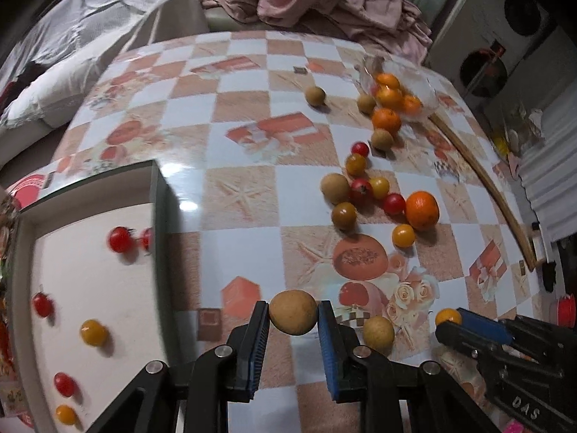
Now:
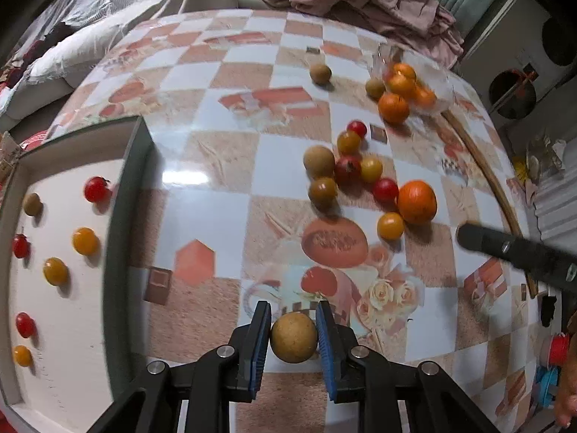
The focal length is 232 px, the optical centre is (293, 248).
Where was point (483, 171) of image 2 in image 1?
[471, 165]
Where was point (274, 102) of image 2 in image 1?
[280, 132]
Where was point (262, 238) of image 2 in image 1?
[299, 266]
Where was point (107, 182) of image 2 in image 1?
[131, 231]
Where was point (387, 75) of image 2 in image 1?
[375, 89]
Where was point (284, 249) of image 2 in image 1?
[319, 272]
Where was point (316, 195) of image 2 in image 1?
[339, 220]
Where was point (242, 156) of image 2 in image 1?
[263, 191]
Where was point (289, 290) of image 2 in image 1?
hidden
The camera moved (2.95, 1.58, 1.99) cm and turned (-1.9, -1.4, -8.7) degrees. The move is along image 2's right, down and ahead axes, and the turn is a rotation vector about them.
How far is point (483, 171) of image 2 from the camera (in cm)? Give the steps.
Match in image 1: (471, 165)
Lens distortion: too large to triangulate
Estimated depth ≈ 23.8 cm
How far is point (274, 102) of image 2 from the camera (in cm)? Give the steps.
Match in image 1: (280, 132)
Lens distortion: too large to triangulate
Estimated depth ≈ 19.9 cm
